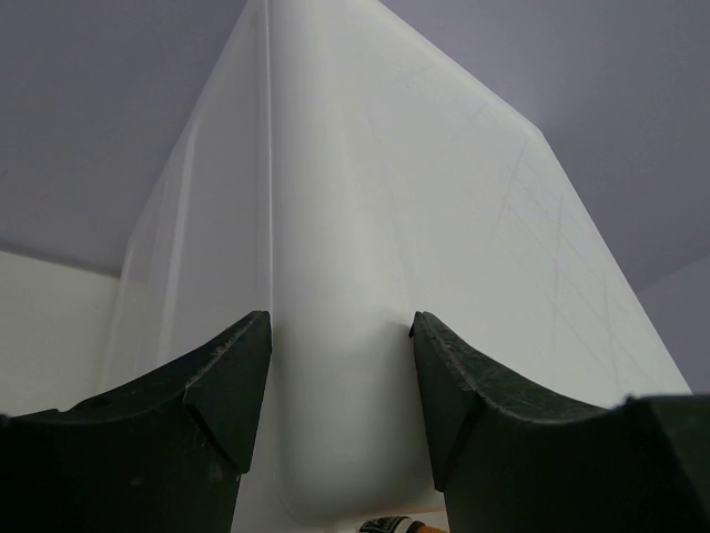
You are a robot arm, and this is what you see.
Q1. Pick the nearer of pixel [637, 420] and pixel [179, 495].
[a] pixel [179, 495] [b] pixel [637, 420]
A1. b

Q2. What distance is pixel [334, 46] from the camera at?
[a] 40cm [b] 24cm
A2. b

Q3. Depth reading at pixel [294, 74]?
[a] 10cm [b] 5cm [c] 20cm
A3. c

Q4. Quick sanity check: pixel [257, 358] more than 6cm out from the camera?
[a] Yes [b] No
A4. a

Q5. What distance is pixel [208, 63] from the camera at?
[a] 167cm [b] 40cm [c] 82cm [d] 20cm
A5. b

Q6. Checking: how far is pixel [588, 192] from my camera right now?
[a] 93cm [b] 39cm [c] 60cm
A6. c

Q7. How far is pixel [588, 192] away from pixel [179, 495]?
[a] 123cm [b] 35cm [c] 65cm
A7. c

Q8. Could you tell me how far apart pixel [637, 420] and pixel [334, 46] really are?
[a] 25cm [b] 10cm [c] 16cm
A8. a

